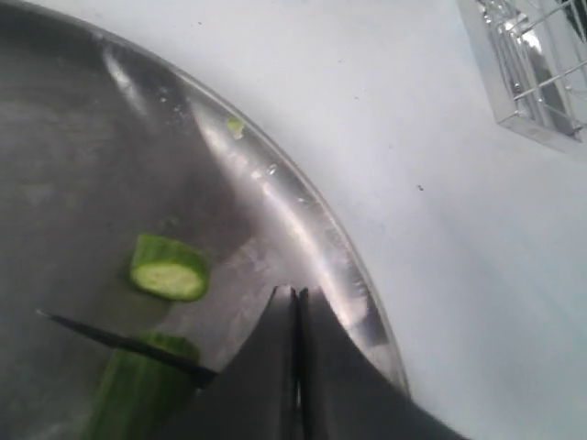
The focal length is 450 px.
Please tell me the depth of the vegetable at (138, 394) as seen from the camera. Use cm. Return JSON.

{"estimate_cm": 11.8}

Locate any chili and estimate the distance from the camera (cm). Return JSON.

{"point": null, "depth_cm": null}

